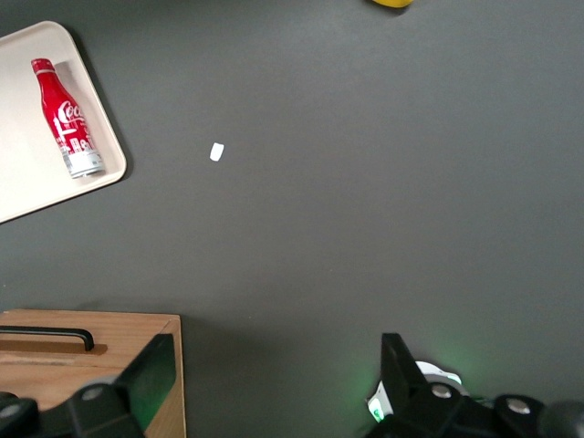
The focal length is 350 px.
Operator: Next: overall length of the bottle at (64, 114). Reply in plain English.
Robot: Estimated 7.5 in.
